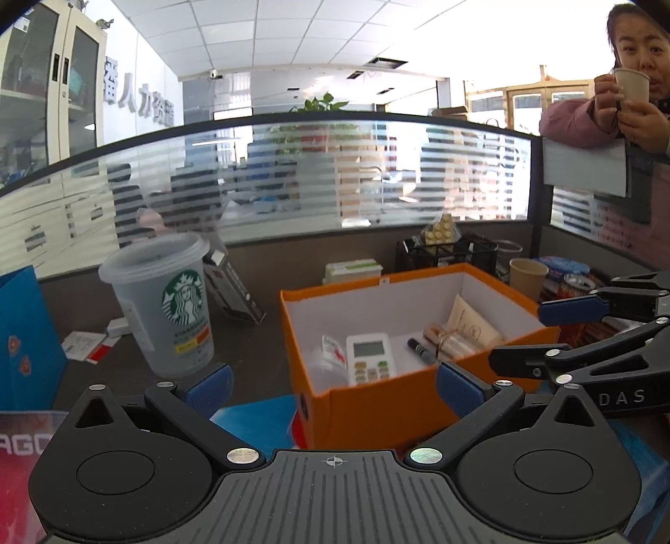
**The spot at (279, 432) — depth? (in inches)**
It's roughly 12.2 in from the lens.

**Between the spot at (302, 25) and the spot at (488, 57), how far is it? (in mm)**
The distance is about 2749 mm.

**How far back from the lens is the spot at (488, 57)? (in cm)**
About 325.4 cm.

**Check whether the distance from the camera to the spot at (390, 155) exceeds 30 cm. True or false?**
true

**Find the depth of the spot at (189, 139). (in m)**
It's roughly 0.436 m from the lens.

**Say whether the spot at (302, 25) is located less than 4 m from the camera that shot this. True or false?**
true

